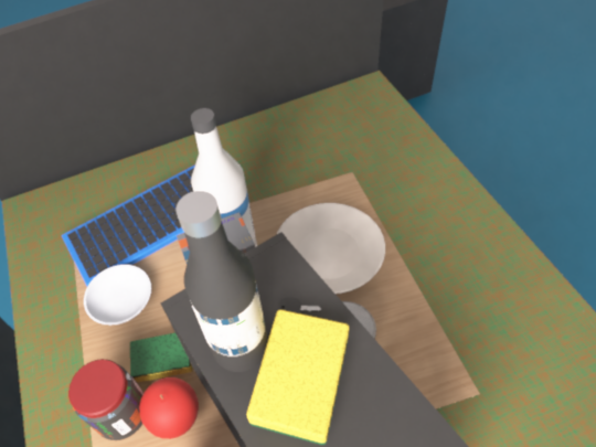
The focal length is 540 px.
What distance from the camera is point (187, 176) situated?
100.0cm

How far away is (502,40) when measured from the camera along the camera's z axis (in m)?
2.418

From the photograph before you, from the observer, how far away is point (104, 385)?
0.666 meters

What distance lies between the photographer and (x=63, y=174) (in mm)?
1059

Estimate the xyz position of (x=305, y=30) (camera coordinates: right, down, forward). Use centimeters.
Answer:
(1.2, -37.5, 105.5)

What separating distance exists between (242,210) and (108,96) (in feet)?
1.286

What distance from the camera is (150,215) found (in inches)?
37.32

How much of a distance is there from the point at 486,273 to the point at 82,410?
62.0 cm

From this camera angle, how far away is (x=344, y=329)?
541mm

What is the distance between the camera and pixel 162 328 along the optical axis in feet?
2.721

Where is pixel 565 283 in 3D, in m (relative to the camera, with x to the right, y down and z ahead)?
(0.398, 0.090, 0.853)

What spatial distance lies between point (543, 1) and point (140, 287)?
244.8 cm

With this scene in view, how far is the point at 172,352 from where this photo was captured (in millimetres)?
776

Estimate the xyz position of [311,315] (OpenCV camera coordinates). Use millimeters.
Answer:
(14, 98, 580)

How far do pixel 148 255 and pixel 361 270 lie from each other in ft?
1.185

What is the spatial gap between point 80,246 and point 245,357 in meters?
0.521

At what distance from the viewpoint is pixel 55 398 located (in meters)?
0.767
